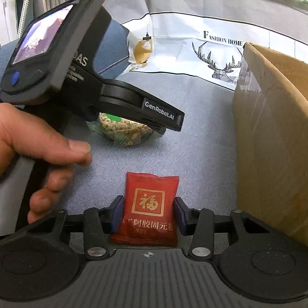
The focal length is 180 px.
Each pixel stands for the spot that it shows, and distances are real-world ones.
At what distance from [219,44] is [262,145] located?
0.464 m

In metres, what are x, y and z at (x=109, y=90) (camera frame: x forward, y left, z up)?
(0.145, 0.038, 0.056)

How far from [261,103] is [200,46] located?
418 mm

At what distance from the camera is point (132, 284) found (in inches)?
1.61

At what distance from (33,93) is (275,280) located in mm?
152

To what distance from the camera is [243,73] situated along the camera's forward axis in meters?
0.230

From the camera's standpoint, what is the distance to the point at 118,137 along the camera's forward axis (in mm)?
224

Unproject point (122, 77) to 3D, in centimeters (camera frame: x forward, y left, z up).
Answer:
(41.5, 8.0, 19.4)

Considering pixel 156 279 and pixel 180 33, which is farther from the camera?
pixel 180 33

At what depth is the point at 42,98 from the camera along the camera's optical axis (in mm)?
95

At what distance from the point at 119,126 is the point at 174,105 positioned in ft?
0.419

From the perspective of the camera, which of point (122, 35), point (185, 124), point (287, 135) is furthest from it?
point (122, 35)

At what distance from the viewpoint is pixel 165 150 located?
22.7cm

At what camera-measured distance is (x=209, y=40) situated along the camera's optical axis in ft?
1.443

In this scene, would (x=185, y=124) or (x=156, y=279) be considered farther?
(x=185, y=124)

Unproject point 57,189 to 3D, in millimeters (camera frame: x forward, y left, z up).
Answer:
(125, 77, -28)

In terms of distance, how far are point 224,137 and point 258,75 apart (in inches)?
4.46

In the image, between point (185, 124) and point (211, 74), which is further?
point (211, 74)

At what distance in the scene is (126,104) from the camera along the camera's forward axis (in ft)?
0.494

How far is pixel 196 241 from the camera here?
0.064 m

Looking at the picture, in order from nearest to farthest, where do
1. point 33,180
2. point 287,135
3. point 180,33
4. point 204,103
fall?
point 287,135 < point 33,180 < point 204,103 < point 180,33

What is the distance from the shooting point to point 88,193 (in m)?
0.180

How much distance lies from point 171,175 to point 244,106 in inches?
5.37
